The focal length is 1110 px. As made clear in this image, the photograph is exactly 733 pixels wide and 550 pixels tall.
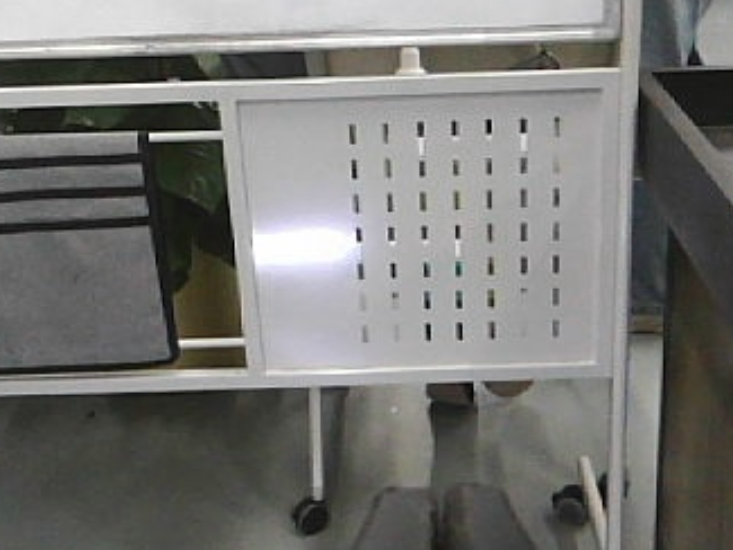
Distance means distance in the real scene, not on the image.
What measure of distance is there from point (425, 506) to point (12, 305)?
1324mm

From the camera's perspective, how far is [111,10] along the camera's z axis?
4.054 ft

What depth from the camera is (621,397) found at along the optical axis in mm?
1352

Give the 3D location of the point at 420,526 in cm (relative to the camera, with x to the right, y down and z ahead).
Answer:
(0.5, 2.4, 10.4)

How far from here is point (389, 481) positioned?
74.01 inches

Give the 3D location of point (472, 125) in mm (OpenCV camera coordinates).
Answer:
(119, -170, 1260)

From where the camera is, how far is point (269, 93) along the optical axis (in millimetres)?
1256

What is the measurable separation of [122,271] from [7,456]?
86.7 cm

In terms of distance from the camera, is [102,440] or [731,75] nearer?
[731,75]

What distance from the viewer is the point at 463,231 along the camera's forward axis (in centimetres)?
131.0

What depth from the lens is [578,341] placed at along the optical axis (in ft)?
4.437

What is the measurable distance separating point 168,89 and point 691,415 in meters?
0.726

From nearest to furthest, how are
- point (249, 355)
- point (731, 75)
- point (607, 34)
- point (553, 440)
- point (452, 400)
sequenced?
point (607, 34) → point (731, 75) → point (249, 355) → point (553, 440) → point (452, 400)

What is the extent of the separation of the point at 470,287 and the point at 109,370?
17.88 inches

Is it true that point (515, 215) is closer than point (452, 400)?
Yes

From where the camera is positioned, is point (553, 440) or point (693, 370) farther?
point (553, 440)

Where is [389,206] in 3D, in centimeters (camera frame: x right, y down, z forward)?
(2.5, -8.0, 130.4)

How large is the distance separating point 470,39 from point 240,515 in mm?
938

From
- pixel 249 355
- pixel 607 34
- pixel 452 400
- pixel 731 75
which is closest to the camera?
pixel 607 34

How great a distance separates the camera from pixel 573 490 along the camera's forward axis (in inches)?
68.68

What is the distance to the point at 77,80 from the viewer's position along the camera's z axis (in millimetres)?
1309

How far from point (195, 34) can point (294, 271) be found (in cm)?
29.6

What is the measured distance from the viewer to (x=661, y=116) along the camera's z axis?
1124mm
